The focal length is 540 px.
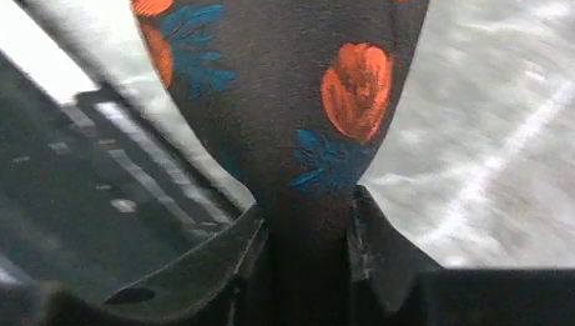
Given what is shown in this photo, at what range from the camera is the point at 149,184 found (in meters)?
0.16

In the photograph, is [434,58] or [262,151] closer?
[262,151]

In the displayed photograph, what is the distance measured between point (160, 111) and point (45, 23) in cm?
3.6

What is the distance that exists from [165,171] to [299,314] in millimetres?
62

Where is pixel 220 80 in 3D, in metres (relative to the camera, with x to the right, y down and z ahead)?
(-0.014, -0.018, 0.116)

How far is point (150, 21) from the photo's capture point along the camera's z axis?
4.69 inches

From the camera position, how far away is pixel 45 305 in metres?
0.04

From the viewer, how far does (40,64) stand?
14.7 centimetres

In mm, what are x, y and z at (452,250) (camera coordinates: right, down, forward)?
(51, 27, 166)

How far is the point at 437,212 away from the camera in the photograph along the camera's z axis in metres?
0.16

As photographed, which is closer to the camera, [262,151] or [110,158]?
[262,151]

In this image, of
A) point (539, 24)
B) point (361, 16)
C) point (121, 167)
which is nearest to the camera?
point (361, 16)

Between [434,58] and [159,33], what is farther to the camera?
[434,58]

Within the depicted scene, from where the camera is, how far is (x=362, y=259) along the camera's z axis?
0.09 m

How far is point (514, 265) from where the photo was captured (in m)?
0.17

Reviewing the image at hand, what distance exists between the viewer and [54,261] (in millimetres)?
169

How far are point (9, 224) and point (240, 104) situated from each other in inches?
3.54

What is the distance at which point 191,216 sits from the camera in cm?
16.3

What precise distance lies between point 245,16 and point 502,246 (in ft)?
0.35

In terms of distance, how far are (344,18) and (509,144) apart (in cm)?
6.9

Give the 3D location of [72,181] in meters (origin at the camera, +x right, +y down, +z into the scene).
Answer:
(-0.060, 0.005, 0.160)

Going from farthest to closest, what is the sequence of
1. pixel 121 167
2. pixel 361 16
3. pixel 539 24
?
pixel 121 167
pixel 539 24
pixel 361 16

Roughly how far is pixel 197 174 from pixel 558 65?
106mm
